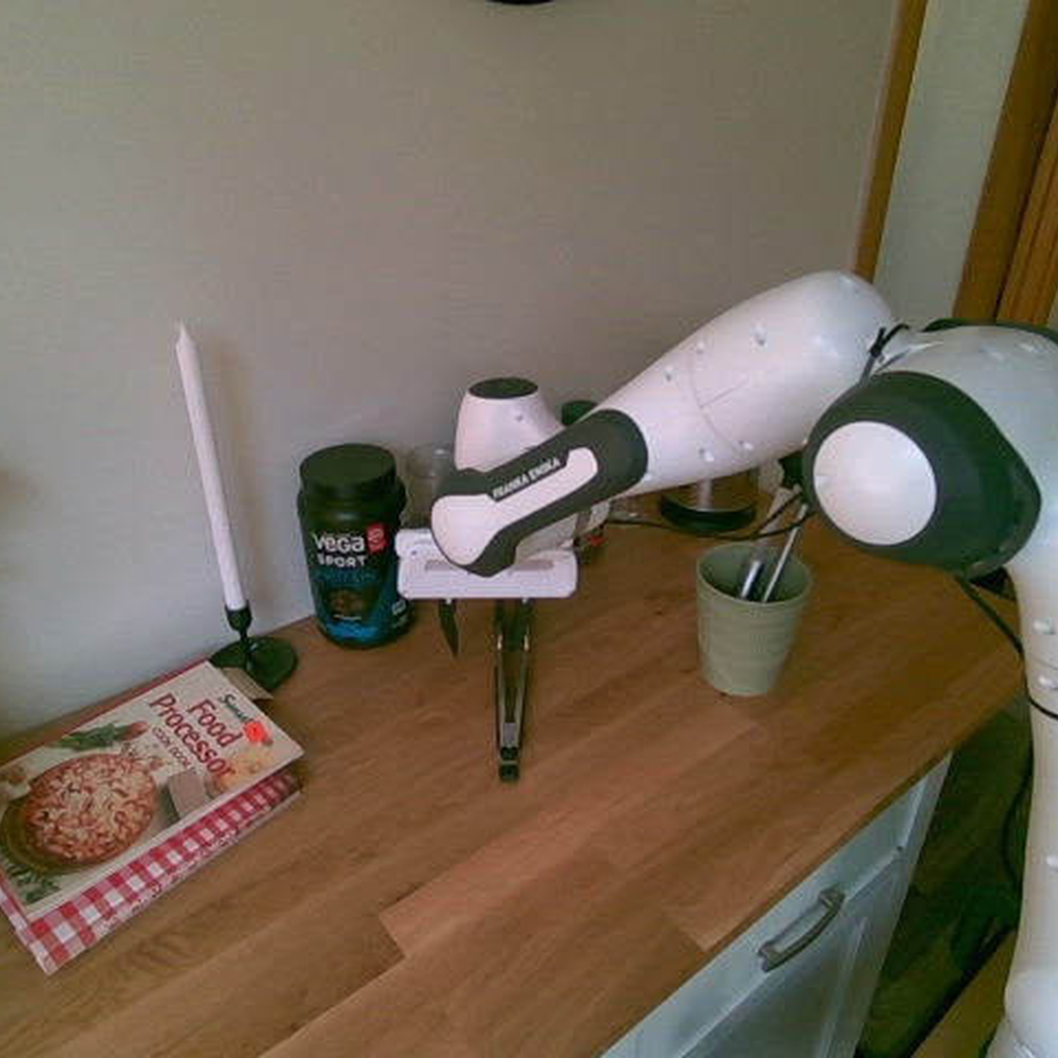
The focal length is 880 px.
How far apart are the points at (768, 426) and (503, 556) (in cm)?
26.3
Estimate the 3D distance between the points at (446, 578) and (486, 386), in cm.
22.4
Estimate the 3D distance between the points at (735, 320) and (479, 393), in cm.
31.4
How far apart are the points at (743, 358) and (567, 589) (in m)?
0.460
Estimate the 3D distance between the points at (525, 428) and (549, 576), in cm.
20.8
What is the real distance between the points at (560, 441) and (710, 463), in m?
0.113
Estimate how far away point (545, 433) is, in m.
0.825
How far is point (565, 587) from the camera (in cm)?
98.3
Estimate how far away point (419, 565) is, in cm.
94.9
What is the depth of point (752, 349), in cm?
56.3
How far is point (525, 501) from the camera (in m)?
0.707
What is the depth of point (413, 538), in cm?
94.3
